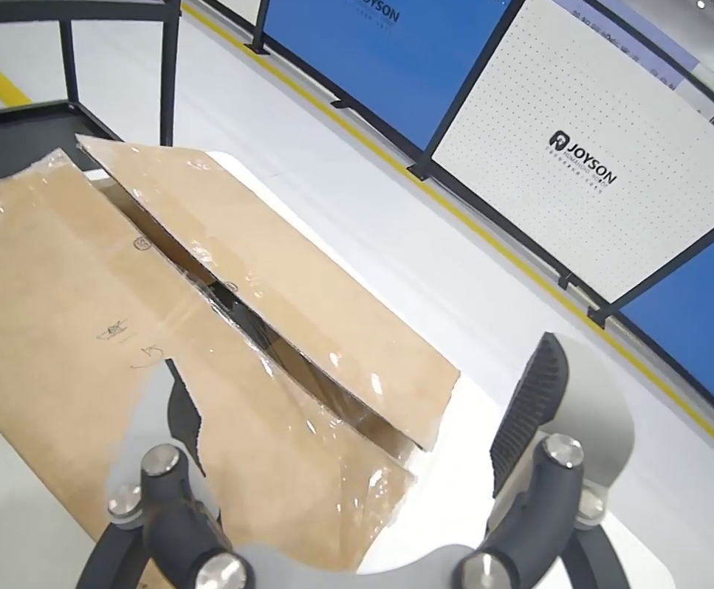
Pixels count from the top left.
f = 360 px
For the log: distance between point x=343, y=470 and point x=215, y=104 in meters? Round it.
Answer: 2.1 m.
i need the depth for the tape at x=382, y=480
[meters] Round it.
Answer: 0.2 m.
depth from camera for point x=343, y=470
[meters] Round it.
Answer: 0.2 m.
Roughly how far is the tape at x=382, y=480 from point x=595, y=94 in the actual scene in meters? Round it.
Answer: 2.2 m.
Distance from point x=363, y=16 to point x=689, y=490 in meters? Round it.
Answer: 3.0 m.
